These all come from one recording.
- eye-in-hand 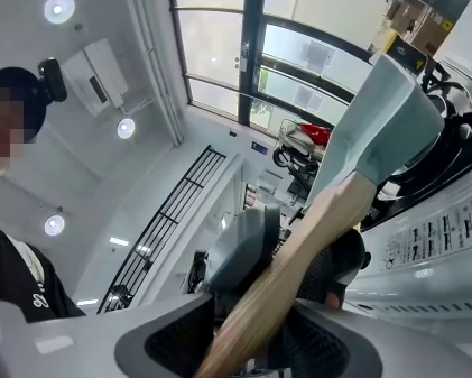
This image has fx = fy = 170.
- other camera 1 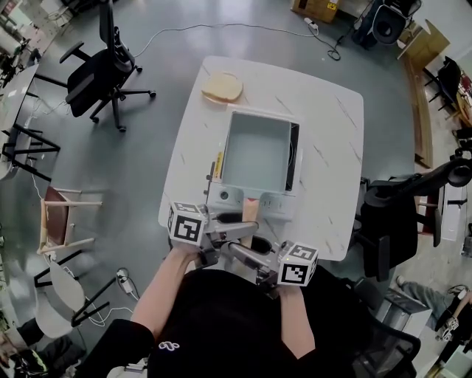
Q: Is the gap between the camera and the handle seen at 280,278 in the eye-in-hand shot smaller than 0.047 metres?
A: No
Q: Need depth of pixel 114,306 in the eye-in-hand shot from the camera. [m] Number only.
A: 3.44
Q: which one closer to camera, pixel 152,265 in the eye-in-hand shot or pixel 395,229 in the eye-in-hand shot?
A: pixel 395,229 in the eye-in-hand shot
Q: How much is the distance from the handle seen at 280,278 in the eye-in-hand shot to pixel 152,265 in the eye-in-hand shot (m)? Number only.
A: 4.79
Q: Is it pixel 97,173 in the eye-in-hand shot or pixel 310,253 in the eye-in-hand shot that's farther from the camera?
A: pixel 97,173 in the eye-in-hand shot
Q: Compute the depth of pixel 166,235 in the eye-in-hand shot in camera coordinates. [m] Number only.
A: 4.18
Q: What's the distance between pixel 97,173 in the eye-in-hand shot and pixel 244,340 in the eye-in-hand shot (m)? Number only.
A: 5.23
